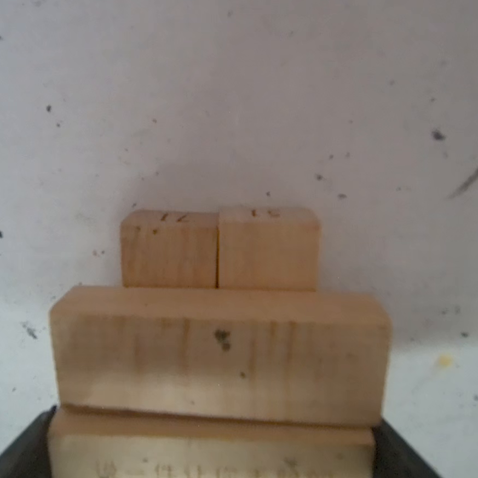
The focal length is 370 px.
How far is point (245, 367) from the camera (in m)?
0.08
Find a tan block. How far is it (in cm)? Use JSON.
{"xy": [169, 242], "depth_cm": 9.2}
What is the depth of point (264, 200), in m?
0.10
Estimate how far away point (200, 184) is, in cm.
10.2
